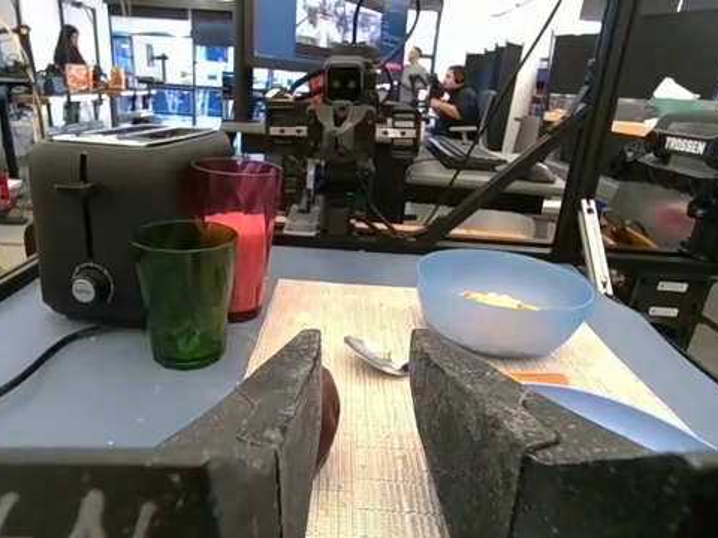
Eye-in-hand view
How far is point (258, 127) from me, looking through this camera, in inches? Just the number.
40.3
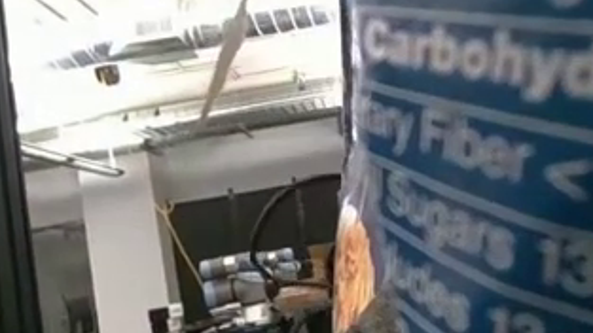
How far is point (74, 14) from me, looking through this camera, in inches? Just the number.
142.2
